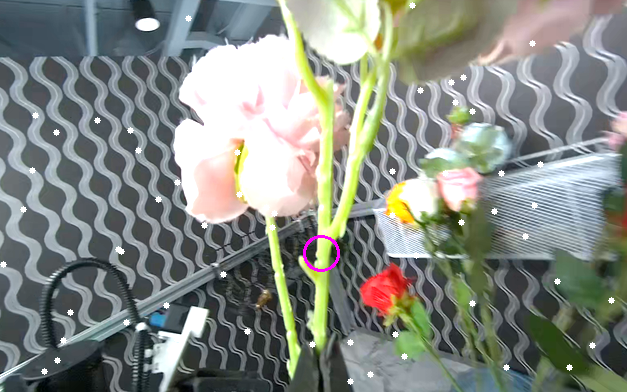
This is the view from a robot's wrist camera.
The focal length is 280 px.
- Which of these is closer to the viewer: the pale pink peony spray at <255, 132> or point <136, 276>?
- the pale pink peony spray at <255, 132>
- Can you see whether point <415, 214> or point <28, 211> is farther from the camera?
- point <28, 211>
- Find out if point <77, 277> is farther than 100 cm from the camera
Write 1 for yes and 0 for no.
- 0
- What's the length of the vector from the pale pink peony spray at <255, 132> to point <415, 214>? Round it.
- about 32 cm
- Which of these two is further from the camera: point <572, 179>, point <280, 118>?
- point <572, 179>
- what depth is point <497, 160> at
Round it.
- about 41 cm
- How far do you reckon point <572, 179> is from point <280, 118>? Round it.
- about 45 cm
